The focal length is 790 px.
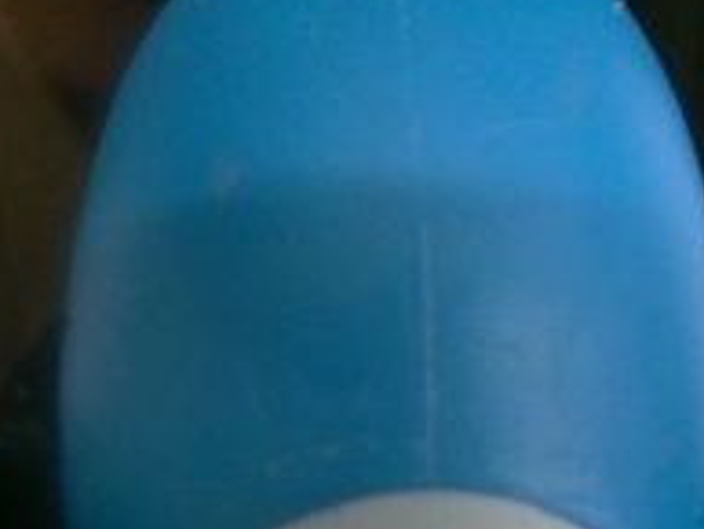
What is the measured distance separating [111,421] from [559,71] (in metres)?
0.05

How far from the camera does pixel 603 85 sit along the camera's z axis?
0.242 ft

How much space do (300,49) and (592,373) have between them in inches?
1.46

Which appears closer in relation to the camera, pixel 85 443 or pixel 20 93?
pixel 85 443

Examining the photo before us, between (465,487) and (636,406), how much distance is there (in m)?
0.02

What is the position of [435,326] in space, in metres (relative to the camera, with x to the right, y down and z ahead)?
(0.007, 0.005, 0.065)

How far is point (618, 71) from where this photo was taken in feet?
0.25

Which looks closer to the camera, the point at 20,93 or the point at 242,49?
the point at 242,49

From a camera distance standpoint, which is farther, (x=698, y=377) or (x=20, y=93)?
(x=20, y=93)

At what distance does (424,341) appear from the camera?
0.211 feet

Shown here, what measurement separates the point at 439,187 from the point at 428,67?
0.036ft

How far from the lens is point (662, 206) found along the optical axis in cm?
7.3

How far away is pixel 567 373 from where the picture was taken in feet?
0.22

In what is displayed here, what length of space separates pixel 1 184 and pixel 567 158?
70mm

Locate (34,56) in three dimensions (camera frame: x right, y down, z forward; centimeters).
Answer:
(-4.0, -2.6, 9.8)

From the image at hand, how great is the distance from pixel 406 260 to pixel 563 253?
0.01 metres

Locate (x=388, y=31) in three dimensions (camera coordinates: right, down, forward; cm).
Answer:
(0.3, -2.0, 7.1)

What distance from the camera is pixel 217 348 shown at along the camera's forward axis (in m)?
0.07

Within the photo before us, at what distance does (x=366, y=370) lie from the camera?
64 mm

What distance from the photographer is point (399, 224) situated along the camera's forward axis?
0.07 meters

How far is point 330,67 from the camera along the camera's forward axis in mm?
70
